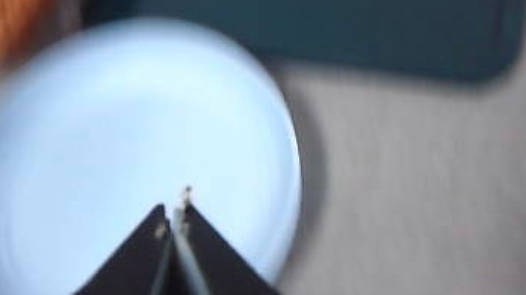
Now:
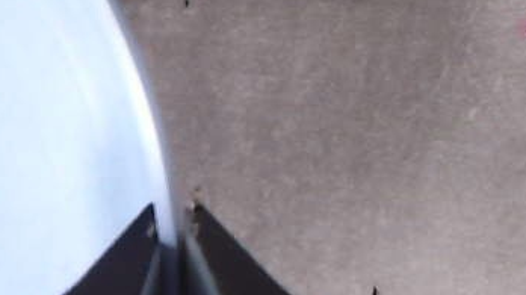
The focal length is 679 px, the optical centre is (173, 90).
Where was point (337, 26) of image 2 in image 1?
[426, 126]
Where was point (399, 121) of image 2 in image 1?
[480, 216]
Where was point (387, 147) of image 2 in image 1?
[468, 238]
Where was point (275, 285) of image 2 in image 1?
on the gripper
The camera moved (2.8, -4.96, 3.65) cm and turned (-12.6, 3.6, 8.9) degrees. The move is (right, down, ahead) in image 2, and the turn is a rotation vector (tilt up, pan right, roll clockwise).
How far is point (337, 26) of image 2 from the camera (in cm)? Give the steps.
In image 1: (426, 126)
Lens distortion: small
Without the rotation = (426, 126) rotated by (12.6, -3.6, -8.9) degrees = (374, -60)
Shift in y = -60 − 26 = -86 px
Pixels from centre = -60 − 90 = -150 px
Depth = (focal length × move down − pixels from centre × move ahead) ÷ shift = (679 × (-4.96) − (-150) × 3.65) ÷ (-86) = (-3367.84 − (-547.5)) ÷ (-86) = -2820.34 ÷ (-86) = 32.8 cm
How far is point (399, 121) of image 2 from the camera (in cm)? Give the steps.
In image 1: (480, 216)
Lens distortion: small
Without the rotation = (480, 216) rotated by (12.6, -3.6, -8.9) degrees = (431, 21)
Shift in y = 21 − 121 = -100 px
Pixels from centre = 21 − 90 = -69 px
Depth = (focal length × move down − pixels from centre × move ahead) ÷ shift = (679 × (-4.96) − (-69) × 3.65) ÷ (-100) = (-3367.84 − (-251.85)) ÷ (-100) = -3115.99 ÷ (-100) = 31.2 cm
